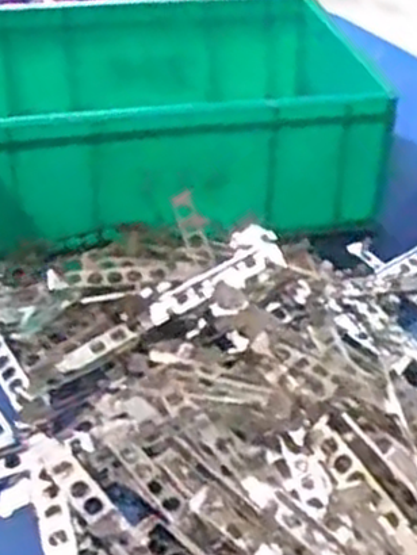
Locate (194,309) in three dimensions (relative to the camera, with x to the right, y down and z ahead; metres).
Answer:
(-0.011, 0.025, 0.757)

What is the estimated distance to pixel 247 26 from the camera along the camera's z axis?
1.106 m

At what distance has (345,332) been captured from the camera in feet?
2.459

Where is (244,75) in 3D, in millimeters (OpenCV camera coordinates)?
(45, -252, 1166)

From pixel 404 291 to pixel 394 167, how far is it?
12.65 inches

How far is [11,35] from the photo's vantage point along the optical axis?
1107 mm

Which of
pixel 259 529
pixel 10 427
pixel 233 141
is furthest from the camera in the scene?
pixel 233 141

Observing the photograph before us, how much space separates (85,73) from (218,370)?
0.584 m

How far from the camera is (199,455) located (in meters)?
0.629

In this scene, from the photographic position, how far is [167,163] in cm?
86.4

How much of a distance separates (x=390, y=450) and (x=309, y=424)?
0.186ft

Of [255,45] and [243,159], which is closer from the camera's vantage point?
[243,159]

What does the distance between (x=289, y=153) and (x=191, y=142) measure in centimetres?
9.5

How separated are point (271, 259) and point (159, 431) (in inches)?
7.65

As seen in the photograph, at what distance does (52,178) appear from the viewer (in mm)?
848

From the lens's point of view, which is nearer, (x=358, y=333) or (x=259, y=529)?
(x=259, y=529)

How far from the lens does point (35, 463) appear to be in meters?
0.641

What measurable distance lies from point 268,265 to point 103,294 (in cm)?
13.5

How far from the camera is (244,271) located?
757mm

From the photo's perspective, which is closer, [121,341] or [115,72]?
[121,341]

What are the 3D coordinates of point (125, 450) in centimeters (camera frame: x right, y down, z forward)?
(-5.5, 11.3, 63.8)

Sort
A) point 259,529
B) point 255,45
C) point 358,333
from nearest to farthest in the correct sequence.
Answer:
point 259,529
point 358,333
point 255,45

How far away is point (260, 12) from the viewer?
1.094 metres
